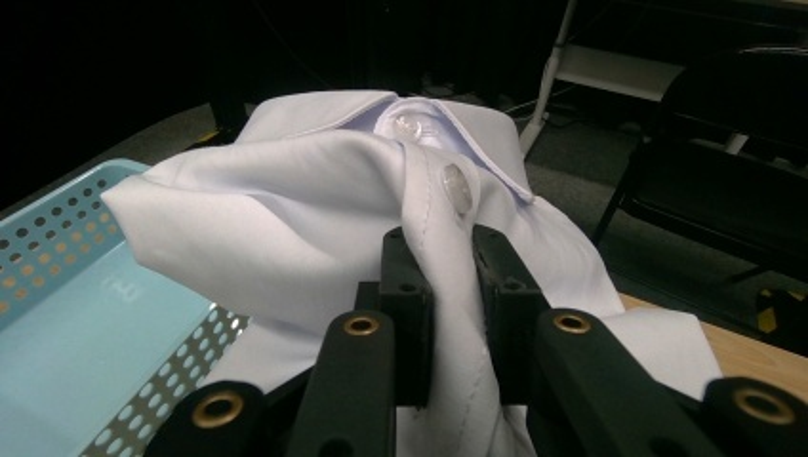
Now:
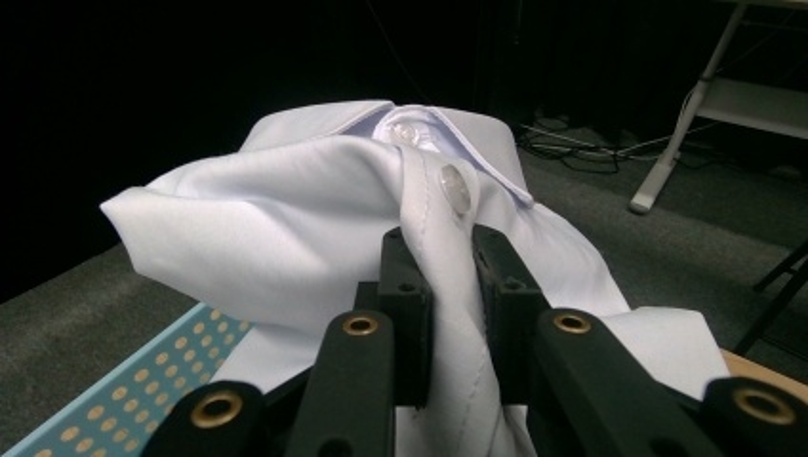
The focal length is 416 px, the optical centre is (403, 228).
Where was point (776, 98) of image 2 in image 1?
[614, 61]
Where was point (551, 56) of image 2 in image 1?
[432, 25]
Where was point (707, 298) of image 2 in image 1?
hidden
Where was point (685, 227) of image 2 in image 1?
[549, 178]
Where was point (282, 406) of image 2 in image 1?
on the gripper
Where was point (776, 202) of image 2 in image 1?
[622, 153]
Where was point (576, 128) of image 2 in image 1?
[461, 94]
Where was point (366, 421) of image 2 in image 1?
on the gripper
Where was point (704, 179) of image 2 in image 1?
[567, 136]
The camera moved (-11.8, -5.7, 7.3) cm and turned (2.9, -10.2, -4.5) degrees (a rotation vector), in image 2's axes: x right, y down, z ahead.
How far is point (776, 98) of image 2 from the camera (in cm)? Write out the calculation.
In image 1: (614, 61)
Lens distortion: small
Without the rotation = (614, 61) rotated by (-2.9, 10.2, 4.5) degrees = (726, 88)
Disparity in x = 726 - 776 = -50 px
Pixels from centre = 726 - 403 = 323 px
Depth = (focal length * move right - pixels from centre * move ahead) / disparity = (416 * (-11.8) - 323 * 7.3) / (-50) = (-4908.8 - 2357.9) / (-50) = -7266.7 / (-50) = 145.3 cm
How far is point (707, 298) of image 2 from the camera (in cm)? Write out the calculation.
In image 1: hidden, so can't triangulate
Depth by eye ≈ 123.0 cm
